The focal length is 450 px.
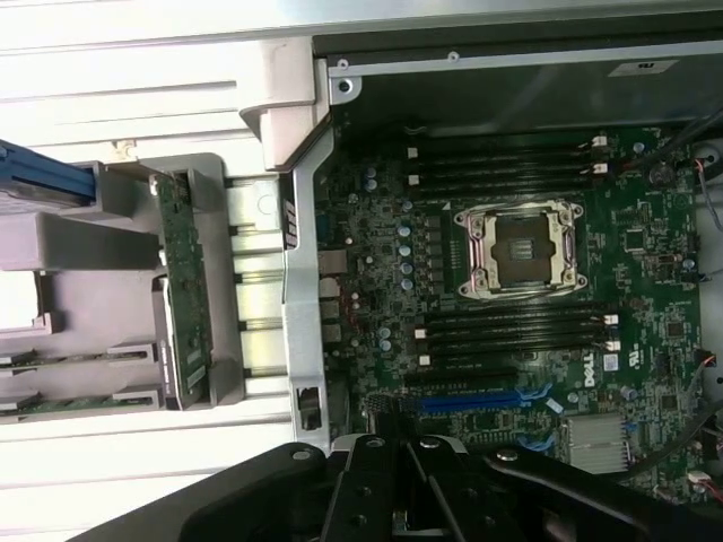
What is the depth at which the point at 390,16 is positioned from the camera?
36.3 cm

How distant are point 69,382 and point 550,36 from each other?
16.31 inches

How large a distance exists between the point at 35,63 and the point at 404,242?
340 mm

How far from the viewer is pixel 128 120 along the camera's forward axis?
367 millimetres

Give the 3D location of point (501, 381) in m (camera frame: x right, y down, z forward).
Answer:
(0.112, 0.083, 0.353)

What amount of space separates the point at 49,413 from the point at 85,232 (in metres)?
0.178

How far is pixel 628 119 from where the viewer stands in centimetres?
33.6

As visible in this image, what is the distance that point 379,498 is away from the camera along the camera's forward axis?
0.267 ft

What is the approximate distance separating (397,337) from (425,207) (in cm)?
10.5

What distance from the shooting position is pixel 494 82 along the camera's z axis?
235 millimetres

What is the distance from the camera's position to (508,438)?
0.356 metres

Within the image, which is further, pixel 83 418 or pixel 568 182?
pixel 83 418

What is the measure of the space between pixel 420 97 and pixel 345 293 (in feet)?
0.523

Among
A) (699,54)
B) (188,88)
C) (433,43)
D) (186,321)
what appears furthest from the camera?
(188,88)

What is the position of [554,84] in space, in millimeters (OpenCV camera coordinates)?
(111, -110, 252)

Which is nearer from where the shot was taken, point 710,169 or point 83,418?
point 710,169

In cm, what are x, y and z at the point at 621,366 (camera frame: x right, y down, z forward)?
(21.0, 7.2, 35.4)

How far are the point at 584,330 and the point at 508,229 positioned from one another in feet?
0.327

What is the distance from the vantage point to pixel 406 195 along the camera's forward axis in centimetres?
34.8

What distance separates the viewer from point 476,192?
13.69 inches

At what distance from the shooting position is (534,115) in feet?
1.037

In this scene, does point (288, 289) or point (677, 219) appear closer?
point (288, 289)

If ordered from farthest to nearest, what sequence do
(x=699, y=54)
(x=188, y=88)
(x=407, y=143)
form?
(x=188, y=88)
(x=407, y=143)
(x=699, y=54)
